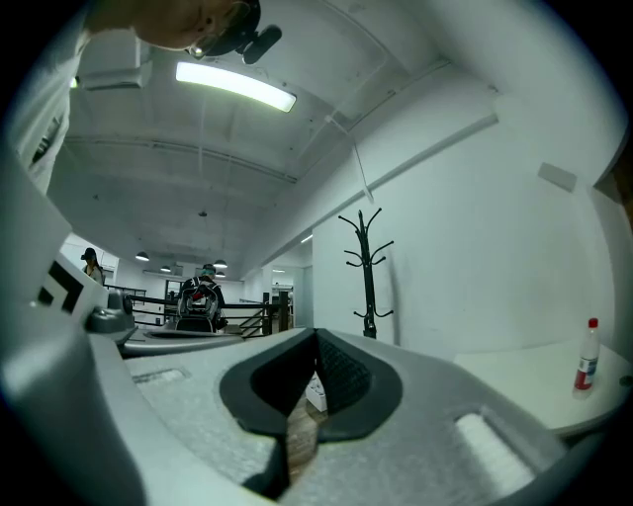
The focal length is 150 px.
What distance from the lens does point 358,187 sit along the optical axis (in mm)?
1492

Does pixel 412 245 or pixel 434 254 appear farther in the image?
pixel 412 245

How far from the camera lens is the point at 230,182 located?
3.06m

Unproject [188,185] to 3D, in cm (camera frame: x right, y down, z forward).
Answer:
(-322.6, -167.7, 286.1)

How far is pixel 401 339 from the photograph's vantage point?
930 millimetres

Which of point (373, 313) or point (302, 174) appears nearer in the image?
point (373, 313)

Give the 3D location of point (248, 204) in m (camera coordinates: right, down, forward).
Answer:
(-1.962, -1.377, 3.935)

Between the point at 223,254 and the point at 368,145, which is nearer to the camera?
the point at 368,145

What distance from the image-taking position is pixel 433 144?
834 millimetres

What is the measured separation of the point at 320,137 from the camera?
6.673ft

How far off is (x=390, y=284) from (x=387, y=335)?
0.41 metres

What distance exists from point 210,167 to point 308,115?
2.31 metres

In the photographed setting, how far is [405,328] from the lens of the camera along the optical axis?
93.0cm

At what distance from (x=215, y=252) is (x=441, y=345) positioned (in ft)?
29.16

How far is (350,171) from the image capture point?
5.383 feet

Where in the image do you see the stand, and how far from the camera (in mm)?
(368, 260), 949 mm

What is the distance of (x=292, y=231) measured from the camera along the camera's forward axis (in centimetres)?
275.0

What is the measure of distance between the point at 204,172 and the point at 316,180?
8.541 feet
